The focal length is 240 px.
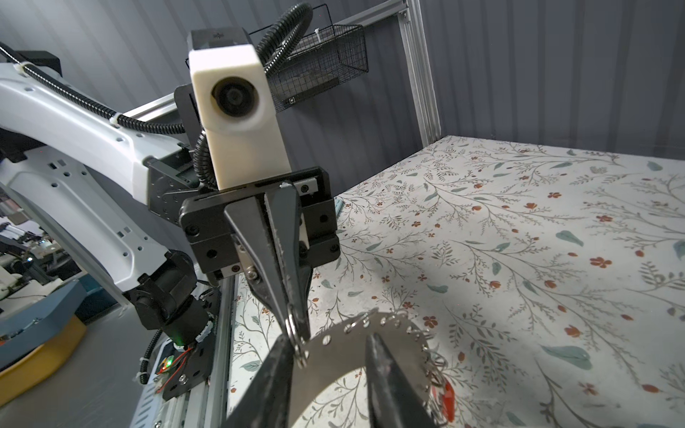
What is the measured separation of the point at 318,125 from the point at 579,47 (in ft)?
1.784

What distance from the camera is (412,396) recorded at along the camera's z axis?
6.4 centimetres

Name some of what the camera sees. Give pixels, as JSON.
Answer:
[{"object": "keyring", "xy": [292, 330]}]

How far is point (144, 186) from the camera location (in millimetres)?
249

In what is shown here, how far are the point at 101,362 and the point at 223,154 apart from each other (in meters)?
0.601

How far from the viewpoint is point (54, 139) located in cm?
25.9

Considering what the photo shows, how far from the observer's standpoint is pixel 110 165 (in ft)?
0.835

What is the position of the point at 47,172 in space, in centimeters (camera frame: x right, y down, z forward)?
(-34.1, -4.0, 28.9)

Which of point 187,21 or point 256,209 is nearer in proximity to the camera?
point 256,209

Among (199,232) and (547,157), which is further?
(547,157)

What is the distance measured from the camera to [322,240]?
184mm

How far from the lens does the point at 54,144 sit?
0.860 ft

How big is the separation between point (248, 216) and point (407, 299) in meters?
0.272

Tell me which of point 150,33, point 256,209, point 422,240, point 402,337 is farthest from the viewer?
point 150,33

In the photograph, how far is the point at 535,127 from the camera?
529 mm

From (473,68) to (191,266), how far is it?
75.3 cm

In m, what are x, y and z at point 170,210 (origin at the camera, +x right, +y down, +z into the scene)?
(-0.164, 0.002, 0.247)

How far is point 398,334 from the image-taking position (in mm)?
105
